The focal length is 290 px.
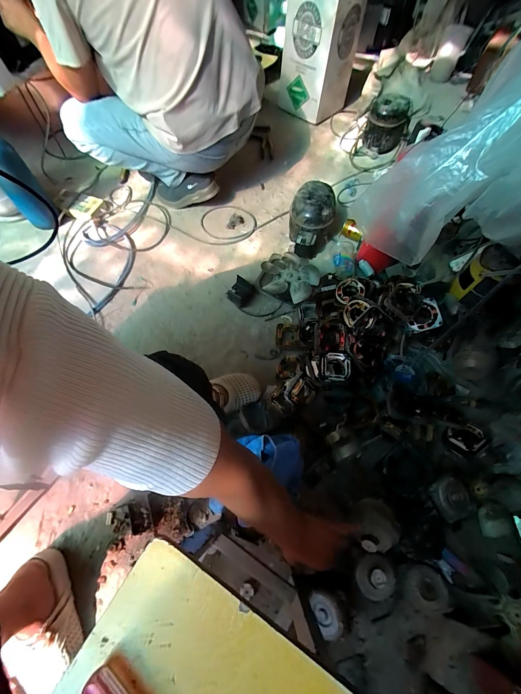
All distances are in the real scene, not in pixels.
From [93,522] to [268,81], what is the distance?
1.999 meters

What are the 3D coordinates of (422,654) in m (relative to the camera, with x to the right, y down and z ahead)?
(0.318, 0.603, 0.559)

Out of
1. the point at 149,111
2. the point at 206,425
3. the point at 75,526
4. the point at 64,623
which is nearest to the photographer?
the point at 206,425

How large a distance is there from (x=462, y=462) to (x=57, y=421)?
2.809 ft

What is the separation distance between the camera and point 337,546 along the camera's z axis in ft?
1.592

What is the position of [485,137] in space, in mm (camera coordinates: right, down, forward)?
(254, -237, 322)

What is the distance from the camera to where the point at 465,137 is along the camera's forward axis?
0.351m

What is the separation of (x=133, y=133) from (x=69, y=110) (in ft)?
0.801

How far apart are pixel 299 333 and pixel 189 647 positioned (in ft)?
2.276

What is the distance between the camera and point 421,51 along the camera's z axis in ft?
5.113

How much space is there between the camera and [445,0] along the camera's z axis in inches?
52.19

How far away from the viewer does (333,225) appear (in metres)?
1.185

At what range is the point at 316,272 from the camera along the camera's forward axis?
35.67 inches

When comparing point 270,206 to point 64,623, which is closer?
point 64,623

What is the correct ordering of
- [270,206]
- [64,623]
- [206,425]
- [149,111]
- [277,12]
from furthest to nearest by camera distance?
[277,12] > [270,206] > [149,111] > [64,623] > [206,425]

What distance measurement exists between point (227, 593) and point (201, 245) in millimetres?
991

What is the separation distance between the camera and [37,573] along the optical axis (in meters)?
0.551

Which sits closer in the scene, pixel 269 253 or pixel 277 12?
pixel 269 253

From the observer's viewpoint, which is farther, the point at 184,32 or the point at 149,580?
the point at 184,32

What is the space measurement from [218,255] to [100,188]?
67.1cm

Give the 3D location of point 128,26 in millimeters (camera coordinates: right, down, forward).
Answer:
(-293, -712, 635)

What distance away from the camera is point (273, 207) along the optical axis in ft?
3.717

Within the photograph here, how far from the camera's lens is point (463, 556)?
642mm
